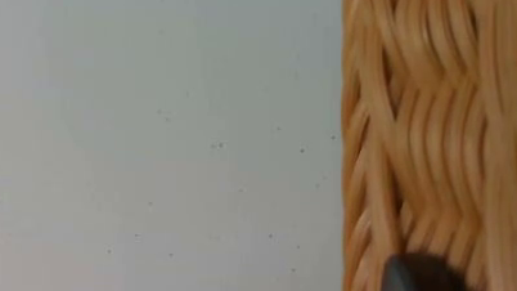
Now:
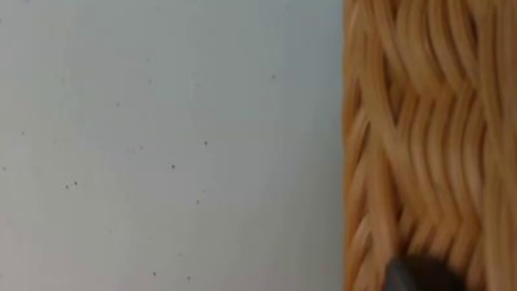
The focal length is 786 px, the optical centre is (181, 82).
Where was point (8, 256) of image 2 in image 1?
[163, 193]
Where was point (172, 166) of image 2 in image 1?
[308, 152]
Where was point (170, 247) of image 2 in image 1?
[294, 219]
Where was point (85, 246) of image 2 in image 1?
[224, 200]
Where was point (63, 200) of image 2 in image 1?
[214, 158]
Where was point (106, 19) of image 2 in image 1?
[275, 18]
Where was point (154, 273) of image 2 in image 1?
[277, 237]
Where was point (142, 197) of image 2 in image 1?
[277, 172]
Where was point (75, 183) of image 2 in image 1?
[225, 147]
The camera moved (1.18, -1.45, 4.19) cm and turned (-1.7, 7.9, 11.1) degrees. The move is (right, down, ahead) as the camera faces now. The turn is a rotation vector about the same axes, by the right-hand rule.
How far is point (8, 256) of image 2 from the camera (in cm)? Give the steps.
In image 1: (163, 193)
Lens distortion: small
Without the rotation = (163, 193) rotated by (1.7, -7.9, -11.1) degrees = (74, 182)
Disparity in y = 182 - 256 = -74 px
Pixels from centre = 182 - 82 = 100 px
Depth = (focal length · move down - pixels from centre · move ahead) / disparity = (786 · (-1.45) - 100 · 4.19) / (-74) = (-1139.7 - 419) / (-74) = -1558.7 / (-74) = 21.1 cm
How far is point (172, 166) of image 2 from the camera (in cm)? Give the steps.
In image 1: (308, 152)
Lens distortion: small
Without the rotation = (308, 152) rotated by (1.7, -7.9, -11.1) degrees = (208, 113)
Disparity in y = 113 - 166 = -53 px
Pixels from centre = 113 - 82 = 31 px
Depth = (focal length · move down - pixels from centre · move ahead) / disparity = (786 · (-1.45) - 31 · 4.19) / (-53) = (-1139.7 - 129.89) / (-53) = -1269.59 / (-53) = 24.0 cm
